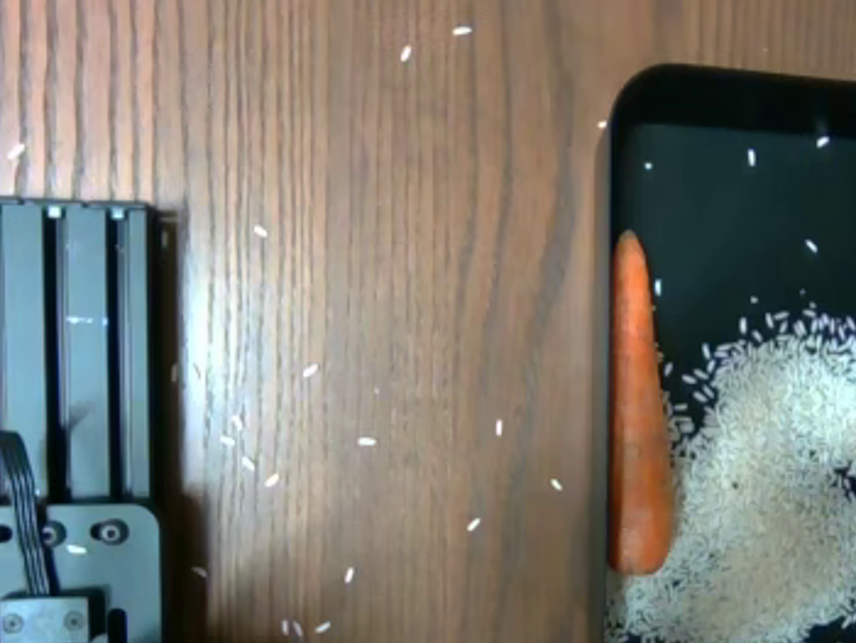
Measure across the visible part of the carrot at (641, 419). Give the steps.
Physical span ≈ 12.5 cm
Edge pixels: (640, 573), (643, 255)
Apparent span = √((643 - 640)² + (573 - 255)²) = 318 px
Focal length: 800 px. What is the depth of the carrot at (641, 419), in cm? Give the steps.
Depth = focal length × physical span / apparent span = 800 × 12.5 / 318 = 31.4 cm
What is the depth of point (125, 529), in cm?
26.9
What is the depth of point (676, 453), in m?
0.336
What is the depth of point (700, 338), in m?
0.335
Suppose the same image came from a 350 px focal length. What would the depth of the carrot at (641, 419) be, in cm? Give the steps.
Depth = focal length × physical span / apparent span = 350 × 12.5 / 318 = 13.8 cm
